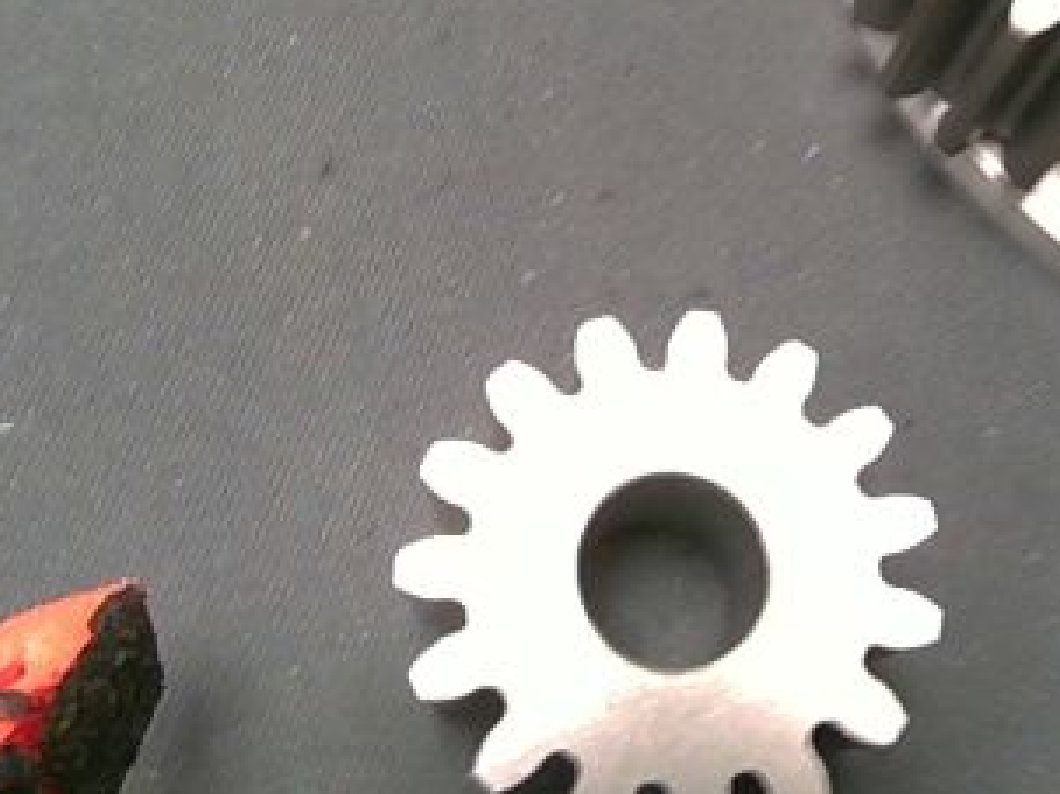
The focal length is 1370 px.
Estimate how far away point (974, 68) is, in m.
0.133
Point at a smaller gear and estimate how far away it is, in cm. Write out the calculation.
Location: (680, 445)
Edges: (437, 702), (859, 490)
Size in pixels = √((859 − 437)² + (702 − 490)²) = 472 px
Physical size ≈ 3.7 cm
Distance from the camera = focal length × physical size ÷ size in pixels = 1370 × 3.7 ÷ 472 = 10.7 cm
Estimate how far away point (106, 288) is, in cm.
13.6
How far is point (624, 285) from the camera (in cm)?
14.2
